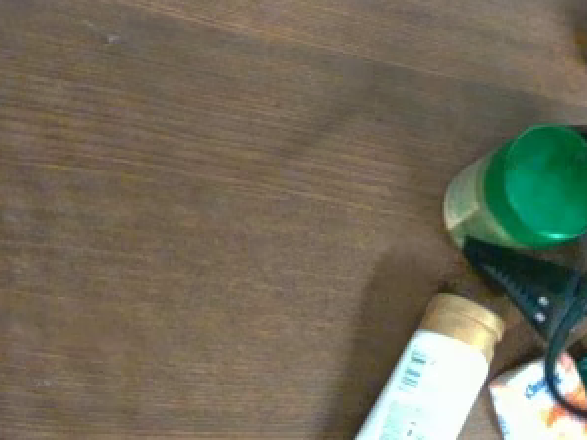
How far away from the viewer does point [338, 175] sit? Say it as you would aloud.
forty-one centimetres
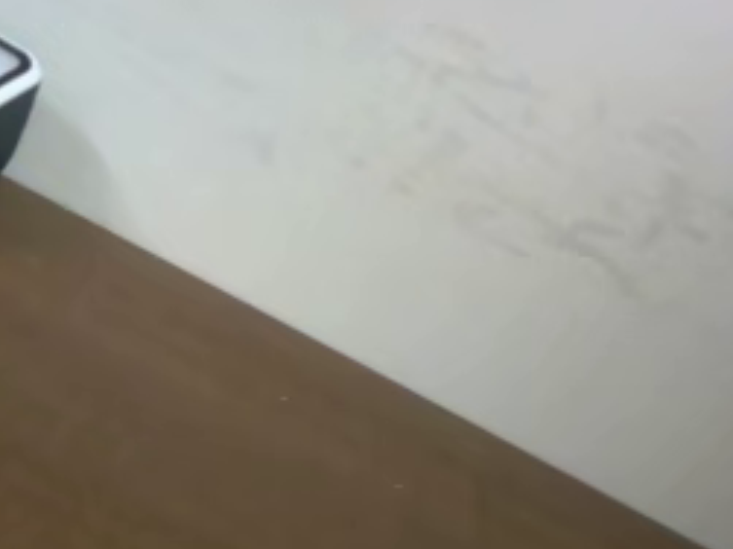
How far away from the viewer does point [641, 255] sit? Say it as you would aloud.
sixty-three centimetres
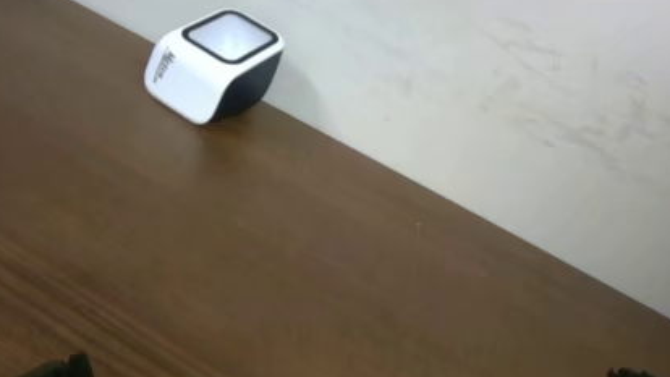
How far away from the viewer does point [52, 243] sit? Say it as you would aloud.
thirty-two centimetres
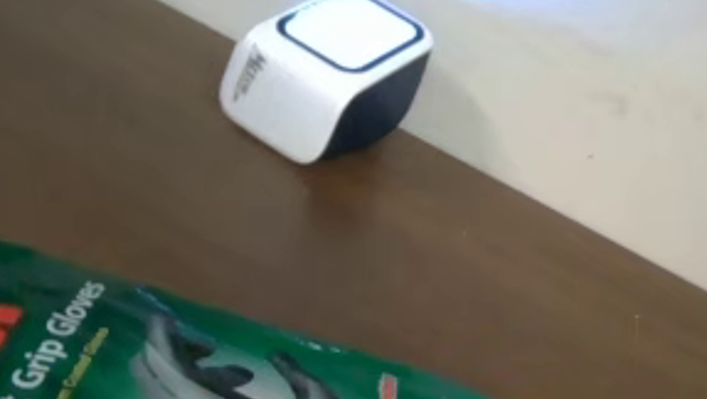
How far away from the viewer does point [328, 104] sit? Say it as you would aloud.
fifty-three centimetres
